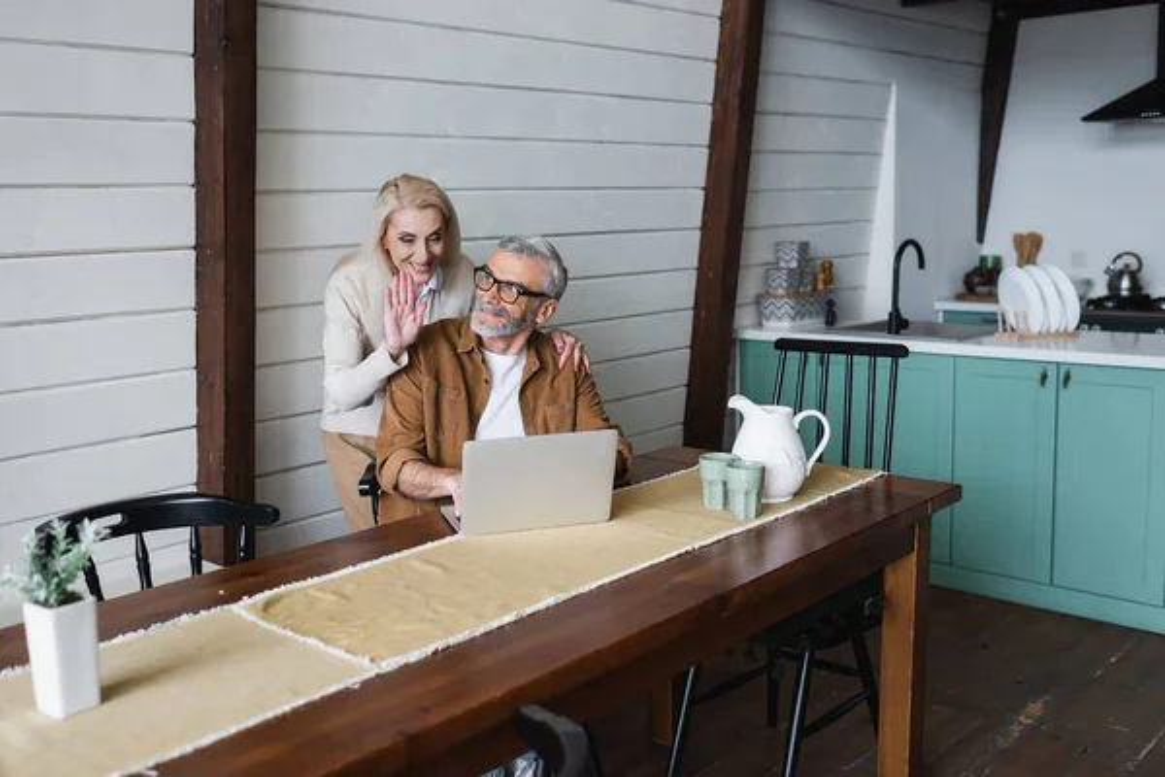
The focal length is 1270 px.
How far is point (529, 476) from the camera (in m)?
2.398
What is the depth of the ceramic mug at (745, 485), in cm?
260.0
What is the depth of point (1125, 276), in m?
5.828
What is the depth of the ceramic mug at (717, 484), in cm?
266.6
